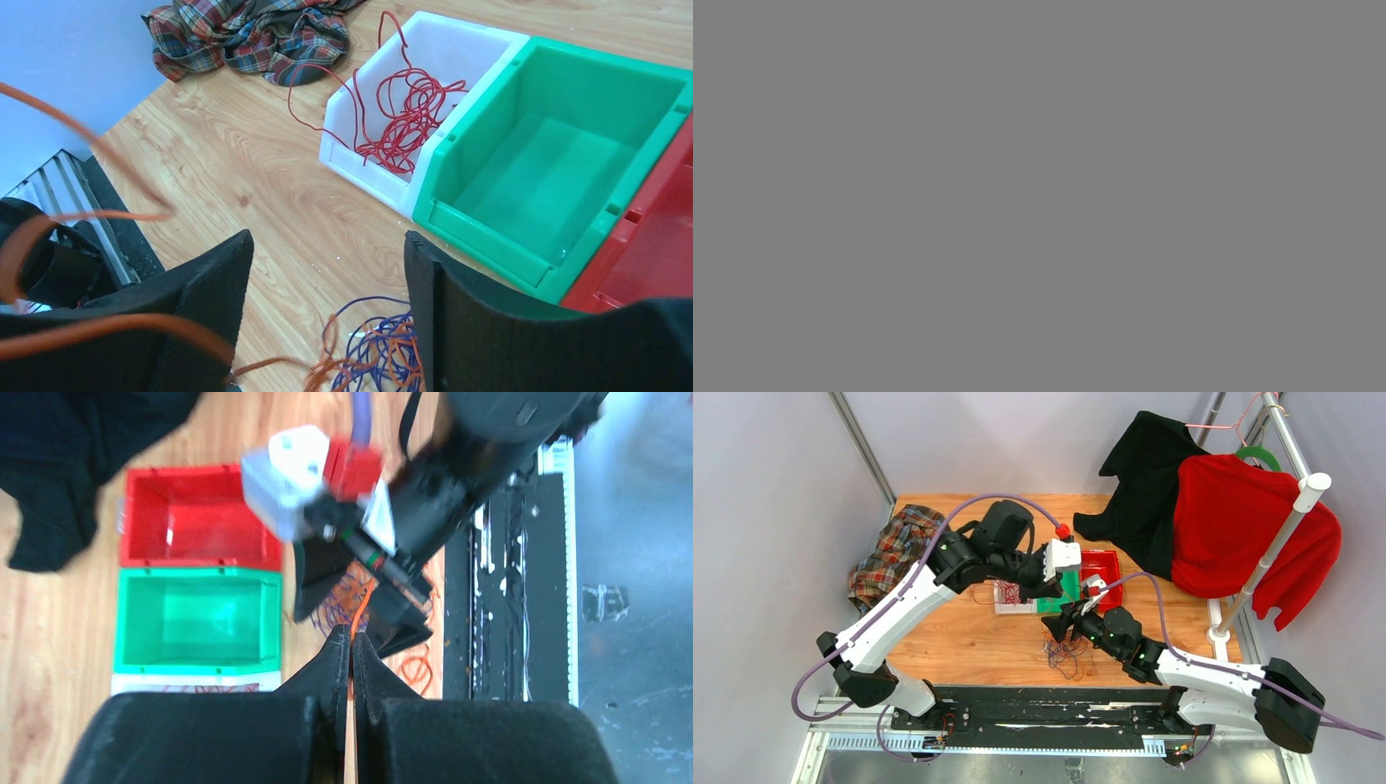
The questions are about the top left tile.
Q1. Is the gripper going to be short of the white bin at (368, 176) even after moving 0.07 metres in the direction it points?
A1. yep

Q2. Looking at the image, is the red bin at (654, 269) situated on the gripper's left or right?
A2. right

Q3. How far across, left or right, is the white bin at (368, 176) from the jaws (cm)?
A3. 2.8 right

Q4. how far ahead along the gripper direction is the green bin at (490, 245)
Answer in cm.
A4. 5.6

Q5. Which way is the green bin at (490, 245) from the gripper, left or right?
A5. right

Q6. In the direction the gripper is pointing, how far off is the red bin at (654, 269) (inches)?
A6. 1.5

